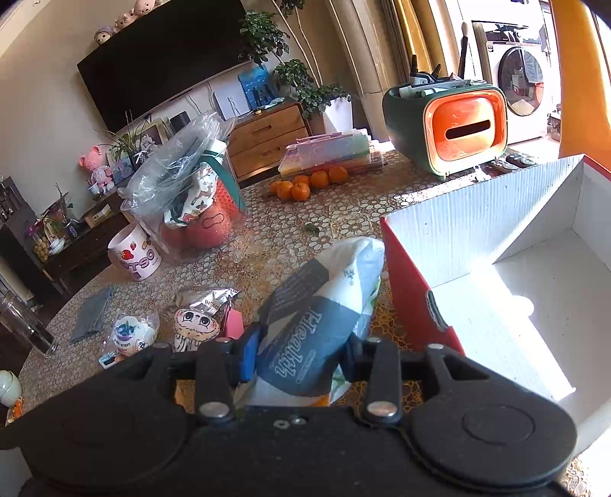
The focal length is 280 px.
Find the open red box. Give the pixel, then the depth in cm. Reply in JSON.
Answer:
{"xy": [411, 282], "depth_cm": 17.6}

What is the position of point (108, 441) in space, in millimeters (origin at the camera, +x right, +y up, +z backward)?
(-37, -35, -38)

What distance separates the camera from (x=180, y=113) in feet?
5.193

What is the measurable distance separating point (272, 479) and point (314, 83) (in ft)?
6.042

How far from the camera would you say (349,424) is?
2.09 inches

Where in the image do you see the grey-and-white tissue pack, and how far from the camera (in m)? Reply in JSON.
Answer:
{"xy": [325, 325], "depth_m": 0.102}

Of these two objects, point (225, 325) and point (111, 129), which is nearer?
point (225, 325)

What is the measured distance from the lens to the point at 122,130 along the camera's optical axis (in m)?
1.573

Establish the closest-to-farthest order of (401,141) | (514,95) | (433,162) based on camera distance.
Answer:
(433,162)
(401,141)
(514,95)

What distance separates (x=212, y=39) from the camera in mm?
1299

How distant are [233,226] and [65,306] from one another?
0.563 m

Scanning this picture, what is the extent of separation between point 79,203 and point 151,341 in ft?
7.436

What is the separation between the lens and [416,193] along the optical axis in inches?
16.09

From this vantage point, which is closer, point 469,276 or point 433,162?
point 469,276

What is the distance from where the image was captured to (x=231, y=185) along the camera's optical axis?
15.65 inches

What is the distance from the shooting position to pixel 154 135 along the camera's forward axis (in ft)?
5.480

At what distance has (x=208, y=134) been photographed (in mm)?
428

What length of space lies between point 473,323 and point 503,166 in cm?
30.5

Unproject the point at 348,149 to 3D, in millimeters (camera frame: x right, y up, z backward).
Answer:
(93, 209, -503)
